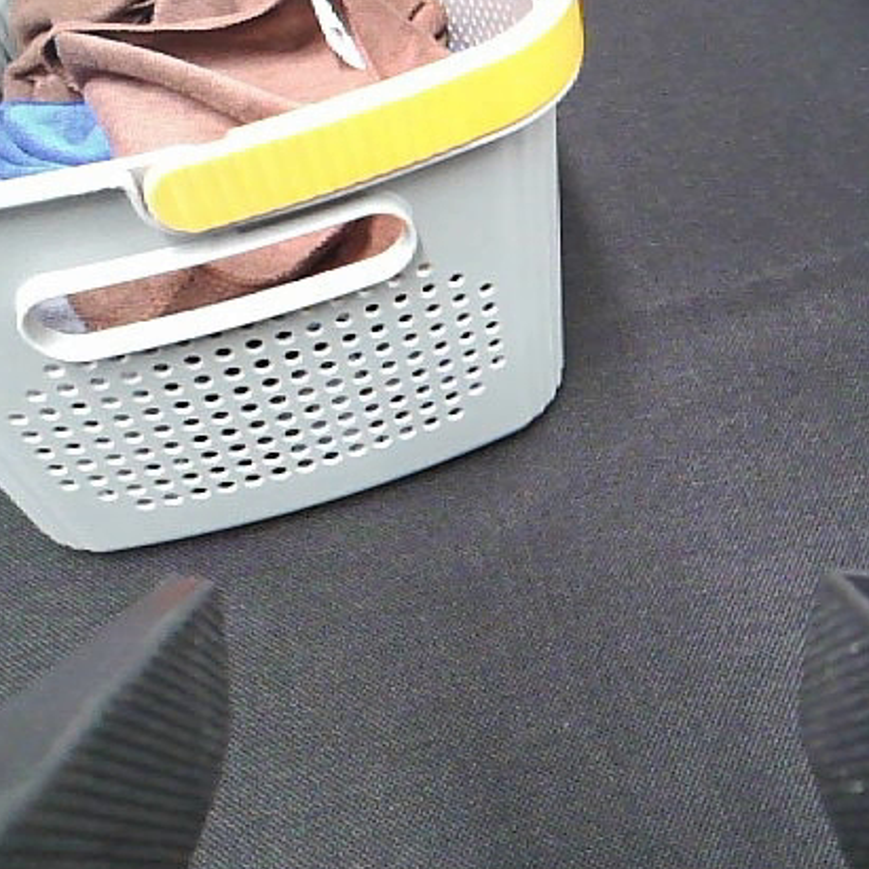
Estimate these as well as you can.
Question: Give the up/down error between the gripper's forward axis and the blue cloth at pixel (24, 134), measured in the wrist camera view. In millimeters, please. Leave out the unit. Use signs: + is up.
Answer: 5

Question: Is the gripper more to the left than the blue cloth is?
Answer: nope

Question: What lateral correction lines the TCP up with the grey perforated basket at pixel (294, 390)? In millimeters, please. Leave out the unit. Use signs: + is right.
Answer: -74

